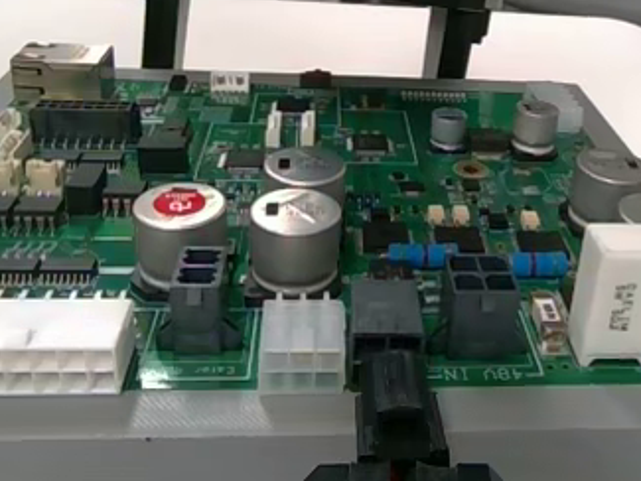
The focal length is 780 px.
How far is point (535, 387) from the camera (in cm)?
13.4
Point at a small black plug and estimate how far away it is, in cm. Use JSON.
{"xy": [395, 424], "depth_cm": 11.0}
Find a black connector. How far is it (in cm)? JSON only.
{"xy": [387, 320], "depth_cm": 12.9}
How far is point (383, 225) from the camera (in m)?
0.18
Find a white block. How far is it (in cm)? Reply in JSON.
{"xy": [618, 290], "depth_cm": 13.4}
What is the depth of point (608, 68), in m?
0.74
